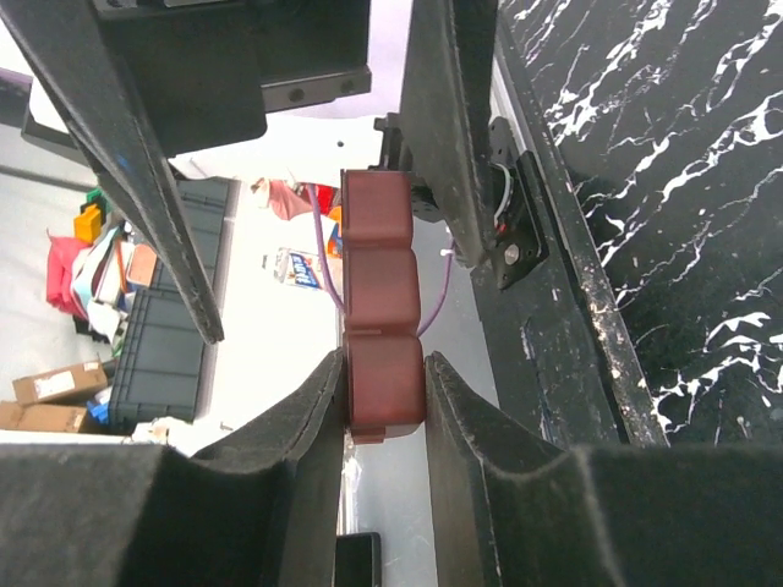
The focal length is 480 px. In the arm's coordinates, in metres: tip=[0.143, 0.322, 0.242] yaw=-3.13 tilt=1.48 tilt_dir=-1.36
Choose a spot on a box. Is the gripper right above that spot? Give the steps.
Box: pixel (382, 281)
Where the gripper would land: (387, 362)
Gap right in the image ≈ 0.014 m
Gap up in the image ≈ 0.019 m
Image right, in the arm's axes = (cos(yaw), sin(yaw)) = (cos(-3.13), sin(-3.13)) = (-1.000, -0.012)
Image up, in the arm's axes = (-sin(yaw), cos(yaw)) = (0.012, -1.000)
Move = gap right * image right + gap up * image up = 0.014 * (-1.000, -0.012) + 0.019 * (0.012, -1.000) = (-0.014, -0.019) m
Target = tip + move = (0.143, 0.322) + (-0.014, -0.019) = (0.129, 0.303) m
Length of the move = sqrt((-0.014)^2 + (-0.019)^2) = 0.024 m
Lined up (within 0.02 m)? 0.024 >= 0.02, so no
